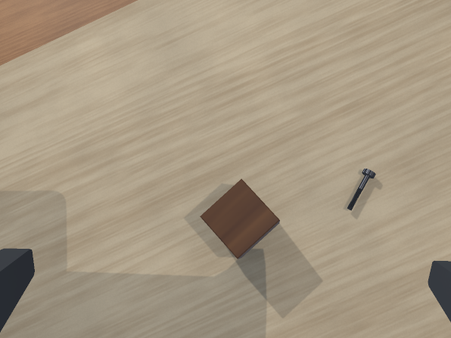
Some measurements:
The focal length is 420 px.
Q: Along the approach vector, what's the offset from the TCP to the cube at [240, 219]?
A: 9.6 cm.
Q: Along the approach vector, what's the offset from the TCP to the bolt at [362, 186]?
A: 12.0 cm.
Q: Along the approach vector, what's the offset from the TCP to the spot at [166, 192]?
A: 13.6 cm.
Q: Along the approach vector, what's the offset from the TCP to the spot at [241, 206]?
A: 9.9 cm.
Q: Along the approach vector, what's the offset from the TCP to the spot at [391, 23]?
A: 16.9 cm.
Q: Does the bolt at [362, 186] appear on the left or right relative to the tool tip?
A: Right.
